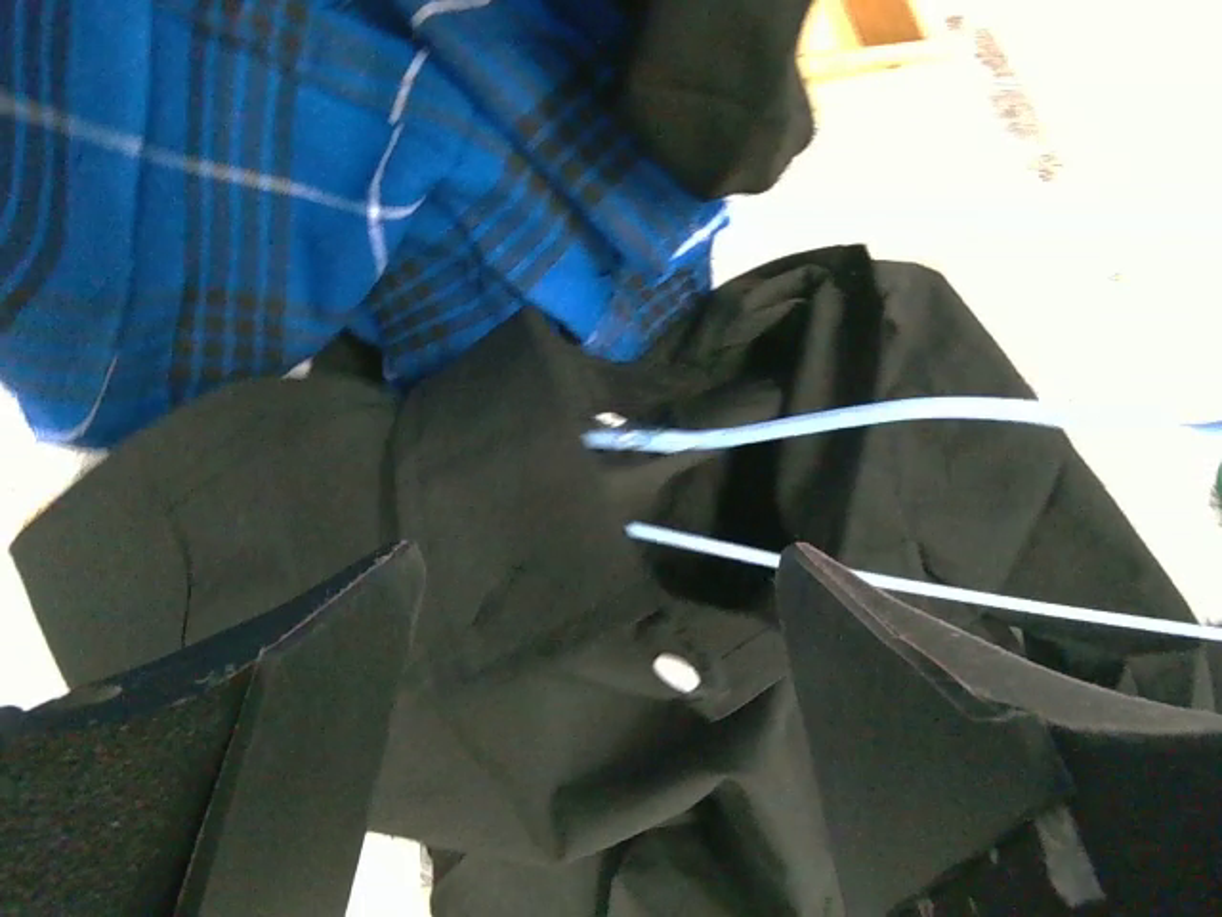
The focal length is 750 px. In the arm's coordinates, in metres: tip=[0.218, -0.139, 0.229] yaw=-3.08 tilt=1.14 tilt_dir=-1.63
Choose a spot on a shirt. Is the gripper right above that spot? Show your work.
Shirt: pixel (243, 180)
Spot straight below the gripper: (520, 600)
Error right in the picture ≈ -0.104 m
Error up in the picture ≈ 0.148 m
Picture right, in the arm's axes = (cos(yaw), sin(yaw)) = (cos(-3.08), sin(-3.08)) = (-0.998, -0.062)
Picture up, in the arm's axes = (-sin(yaw), cos(yaw)) = (0.062, -0.998)
Move = error right · picture right + error up · picture up = -0.104 · (-0.998, -0.062) + 0.148 · (0.062, -0.998) = (0.113, -0.141) m
Goal = tip + move = (0.218, -0.139) + (0.113, -0.141) = (0.331, -0.280) m
Distance to move = √(0.113² + (-0.141)²) = 0.181 m
Lined up (within 0.02 m)? 0.181 ≥ 0.02, so no
